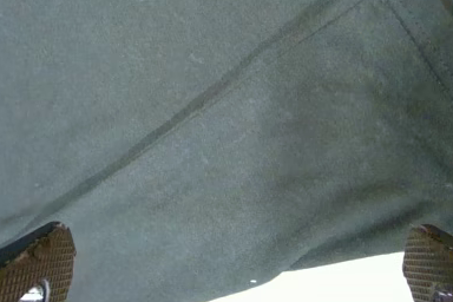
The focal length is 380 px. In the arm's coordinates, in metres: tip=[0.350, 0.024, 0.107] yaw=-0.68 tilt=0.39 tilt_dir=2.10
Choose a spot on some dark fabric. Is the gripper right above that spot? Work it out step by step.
Dark fabric: at (179, 71)
Going straight down, the gripper lands at: (319, 111)
Error right in the picture: about -0.083 m
Error up in the picture: about 0.013 m
Picture right, in the arm's axes = (cos(yaw), sin(yaw)) = (cos(-0.68), sin(-0.68)) = (0.778, -0.629)
Picture up, in the arm's axes = (-sin(yaw), cos(yaw)) = (0.629, 0.778)
Move = error right * picture right + error up * picture up = -0.083 * (0.778, -0.629) + 0.013 * (0.629, 0.778) = (-0.056, 0.062) m
New position = tip + move = (0.350, 0.024) + (-0.056, 0.062) = (0.294, 0.086) m
Length of the move = sqrt((-0.056)^2 + 0.062^2) = 0.084 m
Lined up (within 0.02 m)? 0.084 >= 0.02, so no
